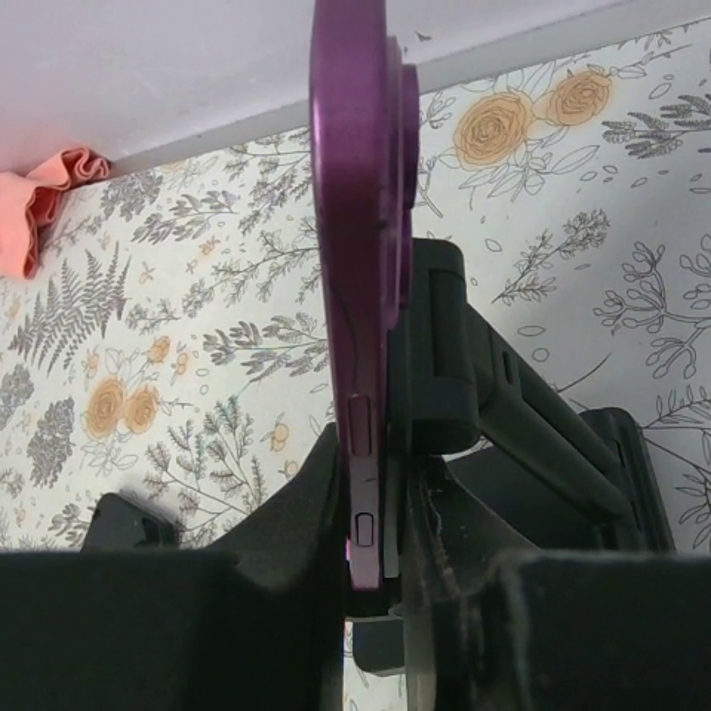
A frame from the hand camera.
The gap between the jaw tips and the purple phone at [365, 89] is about 9.6 cm.
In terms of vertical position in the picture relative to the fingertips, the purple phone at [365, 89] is further up.
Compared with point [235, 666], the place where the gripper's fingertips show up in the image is higher.
